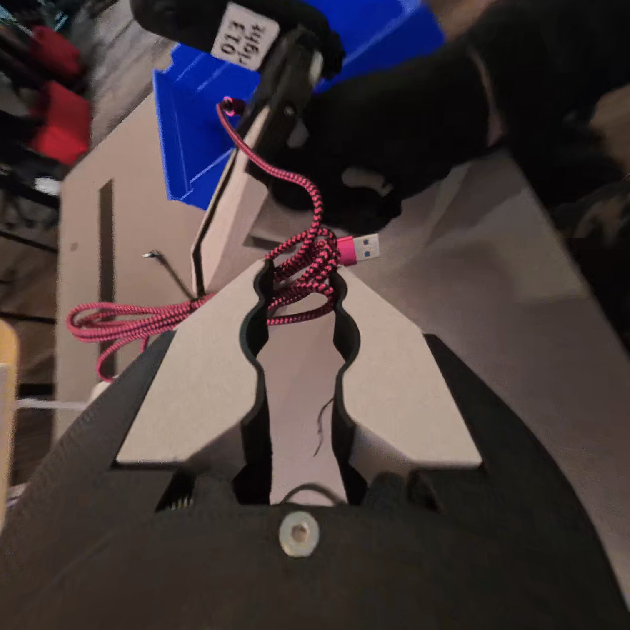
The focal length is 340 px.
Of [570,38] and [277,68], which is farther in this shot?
[570,38]

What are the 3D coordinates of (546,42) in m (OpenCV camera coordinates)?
(0.142, -0.169, 0.206)

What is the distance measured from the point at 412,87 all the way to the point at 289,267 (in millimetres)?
138

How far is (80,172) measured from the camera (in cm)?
69.5

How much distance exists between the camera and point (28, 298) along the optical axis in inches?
92.83

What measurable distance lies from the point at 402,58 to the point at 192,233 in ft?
1.10

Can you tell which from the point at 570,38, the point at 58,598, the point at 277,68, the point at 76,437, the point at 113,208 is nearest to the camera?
the point at 58,598

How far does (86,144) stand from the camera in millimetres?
2248

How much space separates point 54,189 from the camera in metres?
2.35

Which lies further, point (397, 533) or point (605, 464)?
point (605, 464)

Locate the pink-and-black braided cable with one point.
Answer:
(294, 281)

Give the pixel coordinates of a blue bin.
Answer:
(205, 130)

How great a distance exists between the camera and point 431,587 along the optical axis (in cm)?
4.6

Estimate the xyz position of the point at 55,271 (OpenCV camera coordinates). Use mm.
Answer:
(-1784, -302, 2211)

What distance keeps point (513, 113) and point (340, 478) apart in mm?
317

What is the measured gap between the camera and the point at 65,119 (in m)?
2.14

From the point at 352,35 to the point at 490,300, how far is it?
36.3cm

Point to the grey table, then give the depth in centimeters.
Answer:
(508,290), 27.2 centimeters

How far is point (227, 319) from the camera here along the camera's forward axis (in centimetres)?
9.8

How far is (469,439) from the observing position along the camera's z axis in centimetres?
6.9
